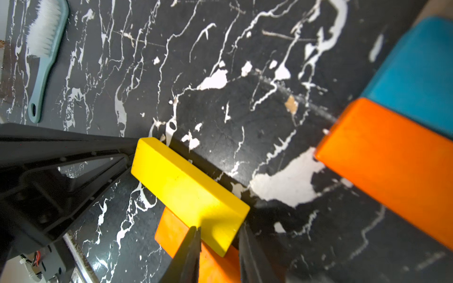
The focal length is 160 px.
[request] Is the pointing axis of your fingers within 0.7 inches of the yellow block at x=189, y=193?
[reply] nope
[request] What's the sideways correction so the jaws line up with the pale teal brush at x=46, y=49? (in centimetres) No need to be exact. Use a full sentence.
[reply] Taken left-right from the claw, the pale teal brush at x=46, y=49 is located 20 centimetres to the left.
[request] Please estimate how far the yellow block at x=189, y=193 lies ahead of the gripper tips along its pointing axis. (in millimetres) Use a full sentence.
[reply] Along the tool axis, the yellow block at x=189, y=193 sits beyond the tool tip by 7 millimetres.
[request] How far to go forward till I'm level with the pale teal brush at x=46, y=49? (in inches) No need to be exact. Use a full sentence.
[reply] The approach-axis offset between the TCP and the pale teal brush at x=46, y=49 is 6 inches.
